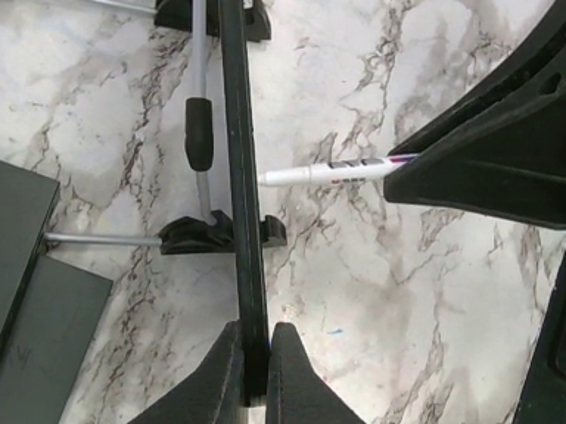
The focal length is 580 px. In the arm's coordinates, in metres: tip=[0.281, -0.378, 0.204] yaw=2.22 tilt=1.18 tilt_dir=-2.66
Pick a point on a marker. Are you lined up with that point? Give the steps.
Marker: pixel (367, 168)
Where the gripper would land if it went straight down: (151, 383)
Offset right in the picture ≈ 0.071 m
Offset up in the picture ≈ 0.087 m
Picture right, in the arm's axes = (cos(yaw), sin(yaw)) = (cos(2.22), sin(2.22)) = (-0.605, 0.797)
Picture up, in the arm's axes = (-sin(yaw), cos(yaw)) = (-0.797, -0.605)
Move = offset right × picture right + offset up × picture up = 0.071 × (-0.605, 0.797) + 0.087 × (-0.797, -0.605) = (-0.112, 0.004) m
Goal = tip + move = (0.281, -0.378) + (-0.112, 0.004) = (0.169, -0.374) m
Distance to move = √((-0.112)² + 0.004²) = 0.112 m
Lined up (within 0.02 m)? 0.112 ≥ 0.02, so no
